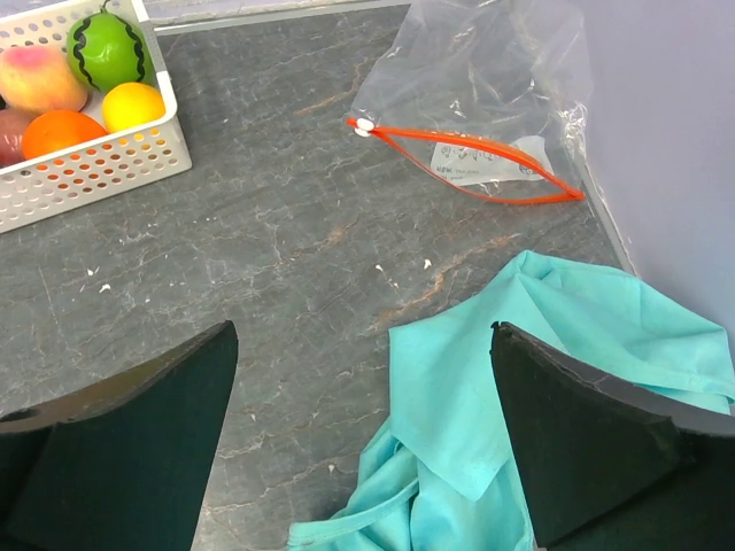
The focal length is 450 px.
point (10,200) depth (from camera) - 0.42 m.
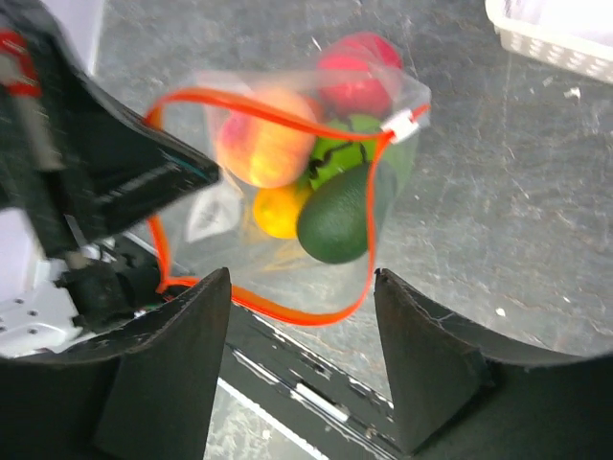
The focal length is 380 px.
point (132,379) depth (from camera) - 0.07 m.
